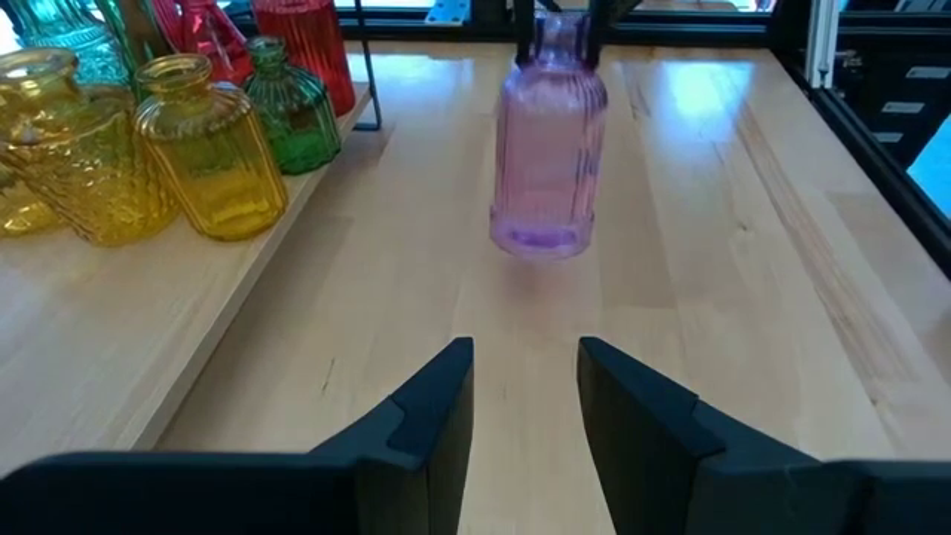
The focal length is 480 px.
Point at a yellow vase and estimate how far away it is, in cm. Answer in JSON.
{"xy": [199, 131], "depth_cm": 24.9}
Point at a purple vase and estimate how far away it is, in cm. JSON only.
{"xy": [553, 106], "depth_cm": 23.8}
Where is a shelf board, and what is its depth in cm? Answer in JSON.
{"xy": [116, 314], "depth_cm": 25.7}
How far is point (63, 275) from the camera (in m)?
0.279
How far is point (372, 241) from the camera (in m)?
0.360
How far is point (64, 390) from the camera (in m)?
0.226
